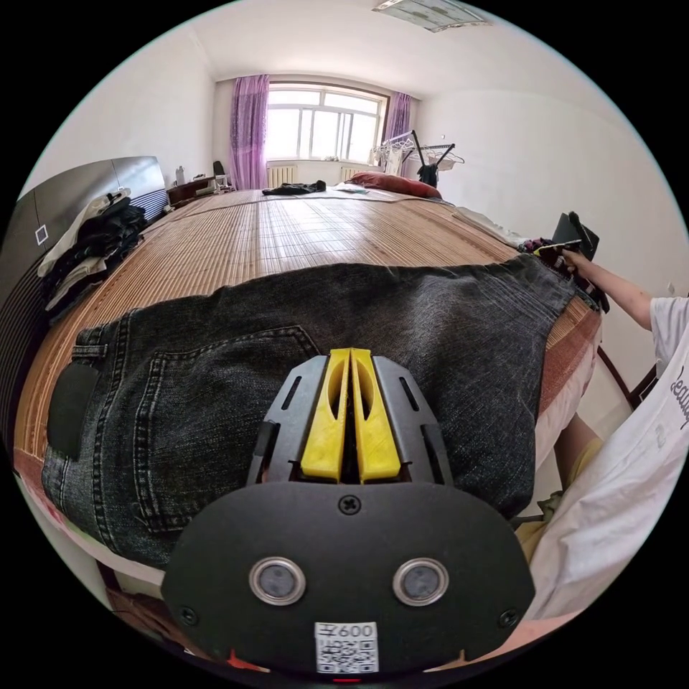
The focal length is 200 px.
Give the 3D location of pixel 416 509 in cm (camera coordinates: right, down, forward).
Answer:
(1.9, 4.4, 4.4)

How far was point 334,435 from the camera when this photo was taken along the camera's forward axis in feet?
0.240

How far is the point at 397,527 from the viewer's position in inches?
1.57

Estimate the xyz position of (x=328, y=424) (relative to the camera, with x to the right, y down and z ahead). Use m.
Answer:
(-0.008, 0.029, 0.078)

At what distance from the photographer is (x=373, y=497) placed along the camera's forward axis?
0.048m

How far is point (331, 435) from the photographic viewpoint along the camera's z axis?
0.073 meters

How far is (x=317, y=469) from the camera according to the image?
6.1 centimetres

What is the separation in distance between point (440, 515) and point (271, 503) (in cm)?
4.7

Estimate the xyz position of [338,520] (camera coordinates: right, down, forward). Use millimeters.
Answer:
(-2, 45, 42)

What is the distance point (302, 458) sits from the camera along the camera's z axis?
65 mm

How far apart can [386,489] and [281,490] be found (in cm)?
3.0

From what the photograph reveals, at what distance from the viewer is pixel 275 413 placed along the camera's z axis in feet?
0.264

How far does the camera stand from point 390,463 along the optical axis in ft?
0.208

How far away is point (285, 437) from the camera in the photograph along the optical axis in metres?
0.070
